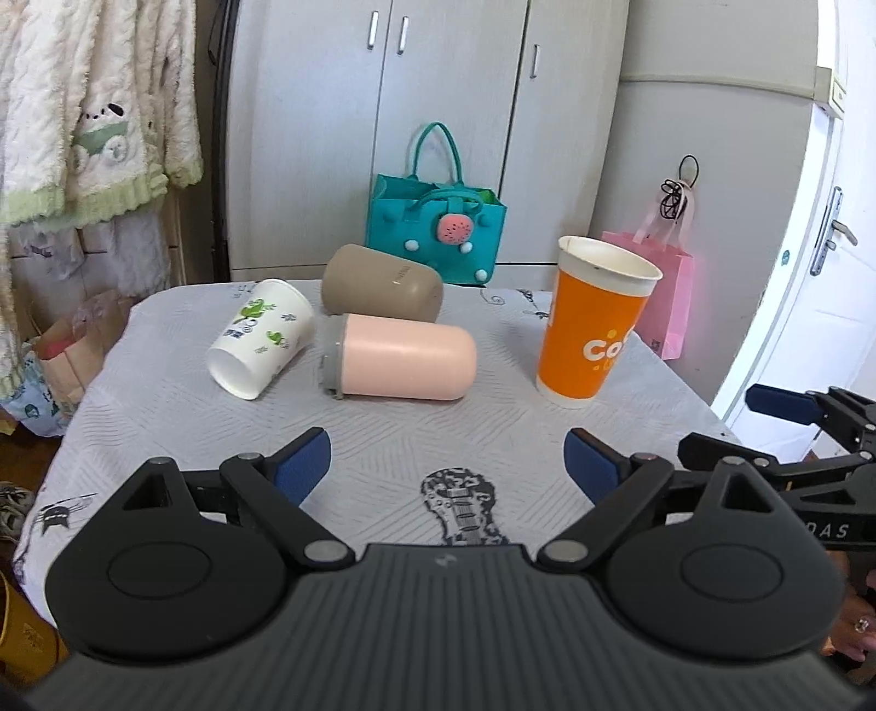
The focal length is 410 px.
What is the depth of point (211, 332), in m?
0.35
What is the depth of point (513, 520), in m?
0.24
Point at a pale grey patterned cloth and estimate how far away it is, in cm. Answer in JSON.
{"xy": [153, 401], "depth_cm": 26.2}
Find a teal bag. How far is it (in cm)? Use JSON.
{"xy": [448, 228], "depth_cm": 80.8}
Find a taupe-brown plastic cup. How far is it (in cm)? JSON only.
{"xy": [369, 282], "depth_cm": 36.5}
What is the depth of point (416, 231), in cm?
82.1
